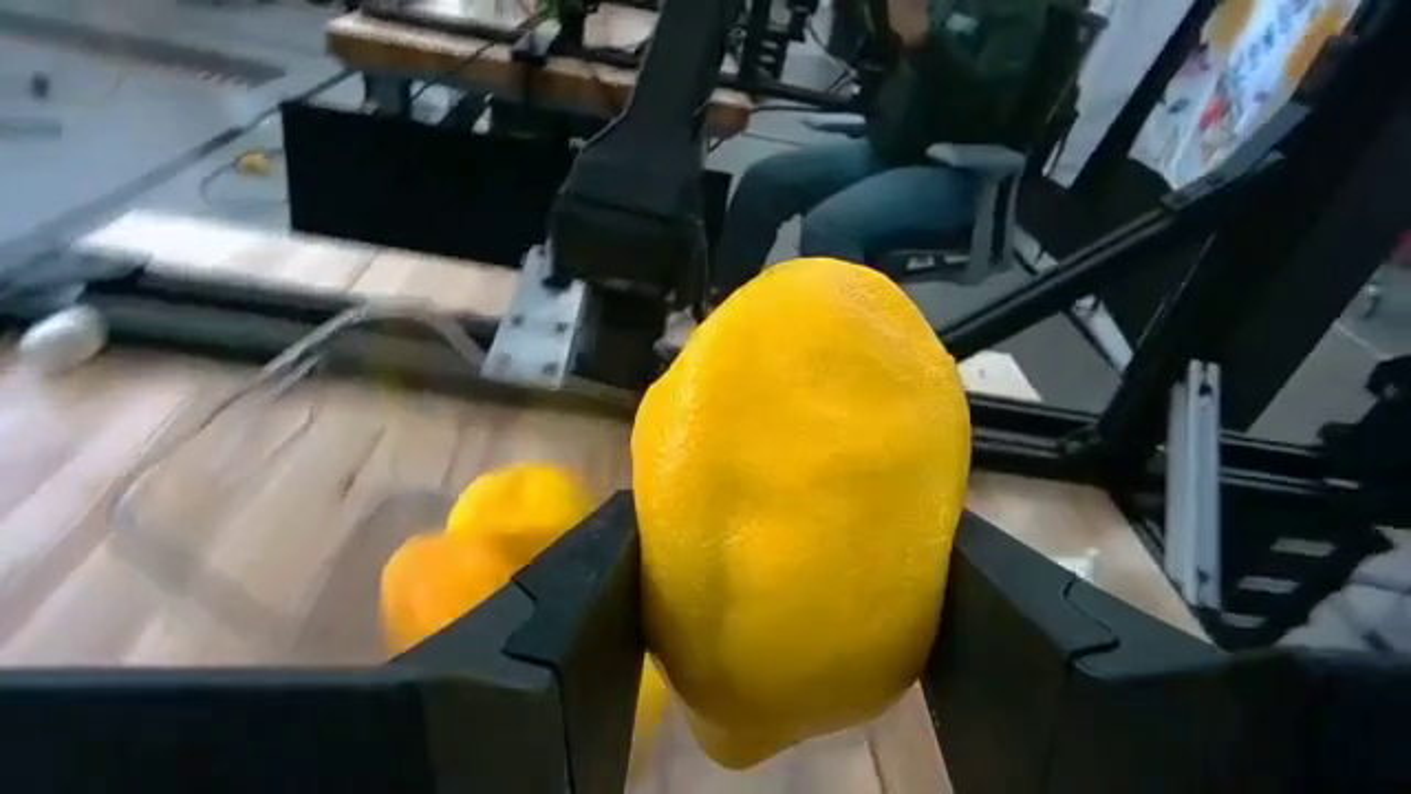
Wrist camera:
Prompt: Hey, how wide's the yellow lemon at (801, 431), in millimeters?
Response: 39 mm

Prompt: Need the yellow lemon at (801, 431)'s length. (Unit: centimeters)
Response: 6.0 cm

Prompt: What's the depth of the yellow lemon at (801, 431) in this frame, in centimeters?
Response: 8.5 cm

